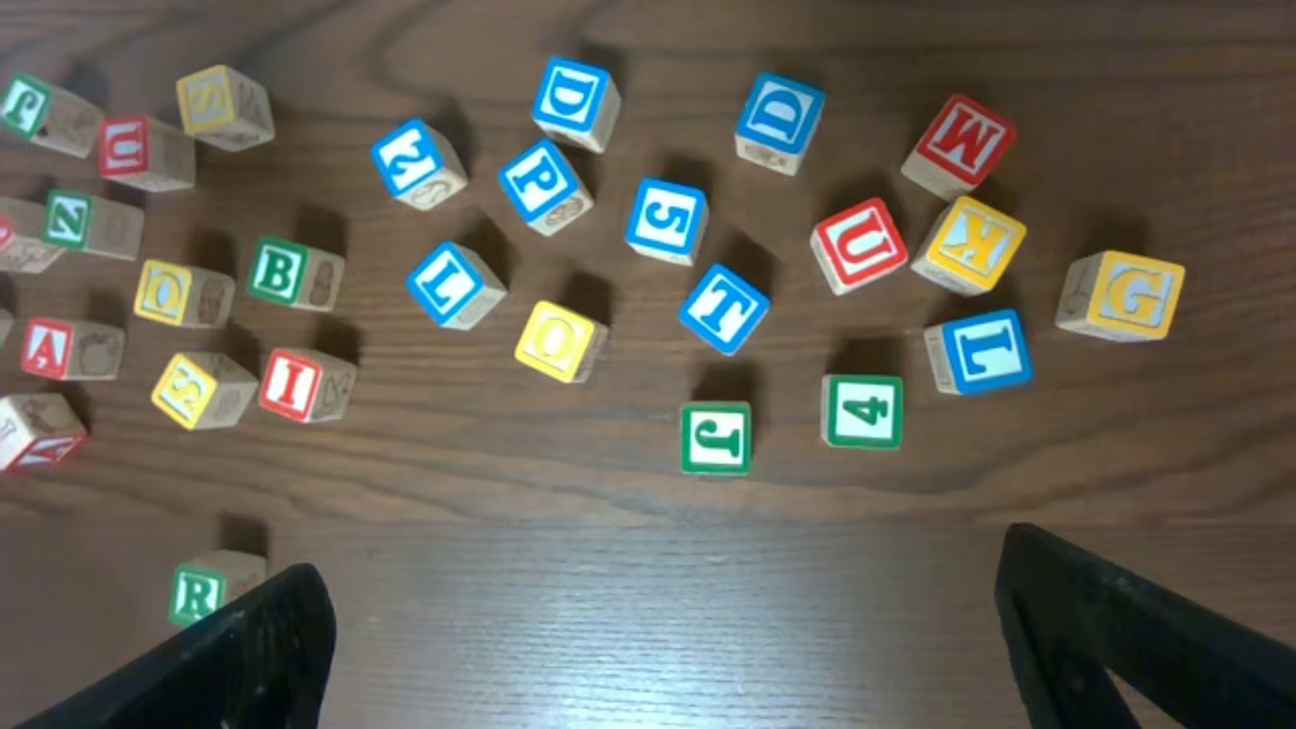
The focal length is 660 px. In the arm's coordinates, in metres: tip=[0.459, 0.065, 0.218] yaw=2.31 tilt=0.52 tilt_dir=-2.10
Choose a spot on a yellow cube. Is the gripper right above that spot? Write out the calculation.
Yellow cube: pixel (975, 241)
Going straight down, the gripper lands at: (719, 472)
Error right in the image ≈ 0.105 m
Error up in the image ≈ 0.098 m
Image right, in the arm's axes = (cos(yaw), sin(yaw)) = (cos(2.31), sin(2.31)) = (-0.674, 0.739)
Image up, in the arm's axes = (-sin(yaw), cos(yaw)) = (-0.739, -0.674)
Move = error right × image right + error up × image up = 0.105 × (-0.674, 0.739) + 0.098 × (-0.739, -0.674) = (-0.143, 0.012) m
New position = tip + move = (0.459, 0.065) + (-0.143, 0.012) = (0.316, 0.077) m
Distance to move = √((-0.143)² + 0.012²) = 0.144 m
Lined up (within 0.02 m)? 0.144 ≥ 0.02, so no
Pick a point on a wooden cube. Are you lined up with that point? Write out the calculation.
Wooden cube: pixel (227, 118)
Going straight down, the gripper lands at: (719, 472)
Error right in the image ≈ -0.247 m
Error up in the image ≈ 0.173 m
Image right, in the arm's axes = (cos(yaw), sin(yaw)) = (cos(2.31), sin(2.31)) = (-0.674, 0.739)
Image up, in the arm's axes = (-sin(yaw), cos(yaw)) = (-0.739, -0.674)
Move = error right × image right + error up × image up = -0.247 × (-0.674, 0.739) + 0.173 × (-0.739, -0.674) = (0.039, -0.299) m
New position = tip + move = (0.459, 0.065) + (0.039, -0.299) = (0.498, -0.234) m
Distance to move = √(0.039² + (-0.299)²) = 0.302 m
Lined up (within 0.02 m)? 0.302 ≥ 0.02, so no
